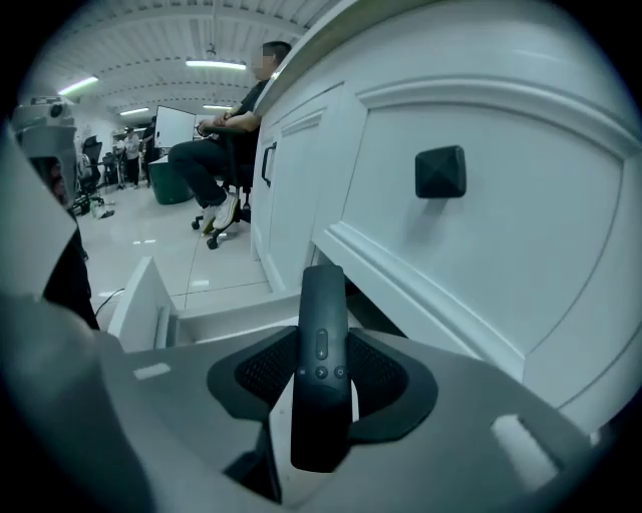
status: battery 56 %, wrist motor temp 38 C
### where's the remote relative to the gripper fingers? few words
between the two gripper fingers

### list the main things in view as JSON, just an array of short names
["remote control", "gripper", "open drawer", "cabinet", "drawer knob", "seated person", "office chair", "green bin", "ceiling lights"]

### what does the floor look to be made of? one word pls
Tile

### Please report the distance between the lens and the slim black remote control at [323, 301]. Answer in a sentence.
The camera is 10.9 centimetres from the slim black remote control at [323, 301].

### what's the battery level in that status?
The battery is at 56 %.

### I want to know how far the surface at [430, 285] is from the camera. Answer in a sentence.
It's 9.0 centimetres away.

